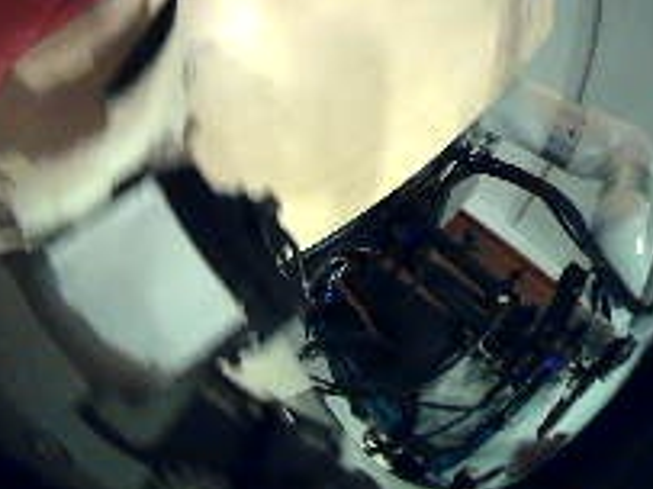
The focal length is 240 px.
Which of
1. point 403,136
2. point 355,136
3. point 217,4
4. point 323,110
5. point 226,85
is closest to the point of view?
point 217,4

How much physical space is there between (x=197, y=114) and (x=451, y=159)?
0.39 metres

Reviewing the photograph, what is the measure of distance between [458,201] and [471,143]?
1033mm

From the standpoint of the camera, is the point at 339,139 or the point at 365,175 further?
the point at 365,175

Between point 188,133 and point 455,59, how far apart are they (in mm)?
164

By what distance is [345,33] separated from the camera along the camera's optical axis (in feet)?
0.21

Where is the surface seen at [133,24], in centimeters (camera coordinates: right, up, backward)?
(-4.7, 4.6, -2.9)

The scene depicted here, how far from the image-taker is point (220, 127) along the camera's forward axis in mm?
68

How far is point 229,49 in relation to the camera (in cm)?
4.9

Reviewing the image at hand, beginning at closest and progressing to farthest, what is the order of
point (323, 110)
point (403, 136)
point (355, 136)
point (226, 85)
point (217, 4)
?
point (217, 4)
point (226, 85)
point (323, 110)
point (355, 136)
point (403, 136)

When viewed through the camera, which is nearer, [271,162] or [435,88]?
[271,162]

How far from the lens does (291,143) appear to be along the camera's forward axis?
9.1 centimetres

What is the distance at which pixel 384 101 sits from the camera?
10.5cm

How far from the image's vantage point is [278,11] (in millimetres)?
46

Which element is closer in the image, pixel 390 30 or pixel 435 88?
pixel 390 30

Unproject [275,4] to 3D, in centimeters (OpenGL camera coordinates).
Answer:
(-1.3, 6.5, -4.4)

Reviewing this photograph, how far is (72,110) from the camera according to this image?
0.04 m

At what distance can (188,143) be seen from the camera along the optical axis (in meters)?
0.07

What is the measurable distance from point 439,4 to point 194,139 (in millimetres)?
136

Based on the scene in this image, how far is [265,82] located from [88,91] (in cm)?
5.5

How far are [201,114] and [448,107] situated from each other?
0.17 m

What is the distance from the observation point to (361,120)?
0.347 ft

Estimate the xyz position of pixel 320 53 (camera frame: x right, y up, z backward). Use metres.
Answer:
(0.000, 0.063, -0.066)
